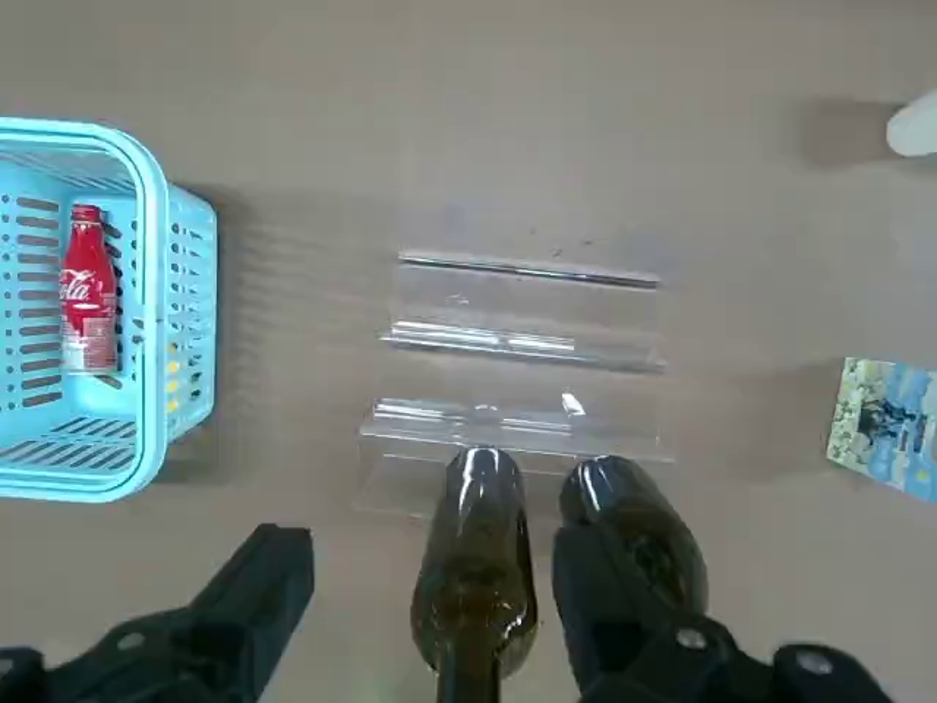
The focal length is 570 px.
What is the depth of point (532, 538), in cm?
67.4
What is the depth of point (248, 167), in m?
0.629
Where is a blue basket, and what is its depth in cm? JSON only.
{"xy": [82, 438], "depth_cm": 58.7}
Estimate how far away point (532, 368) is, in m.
0.648
